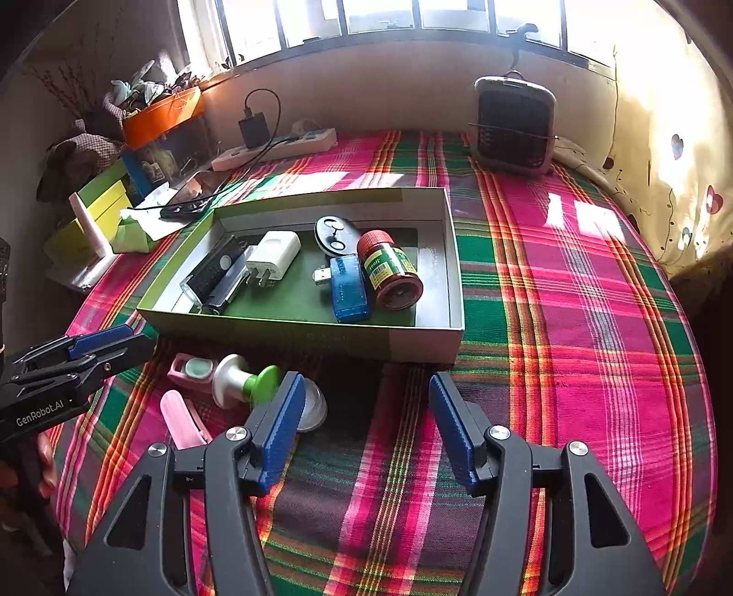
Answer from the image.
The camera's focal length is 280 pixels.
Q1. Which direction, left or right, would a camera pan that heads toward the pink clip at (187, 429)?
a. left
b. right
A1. a

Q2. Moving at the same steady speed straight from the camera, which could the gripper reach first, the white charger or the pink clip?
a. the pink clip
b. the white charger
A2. a

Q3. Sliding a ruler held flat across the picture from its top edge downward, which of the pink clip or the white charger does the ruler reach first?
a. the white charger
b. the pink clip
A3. a

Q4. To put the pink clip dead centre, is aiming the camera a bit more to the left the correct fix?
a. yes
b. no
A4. a

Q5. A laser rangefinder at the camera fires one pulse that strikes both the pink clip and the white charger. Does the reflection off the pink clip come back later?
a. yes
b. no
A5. b

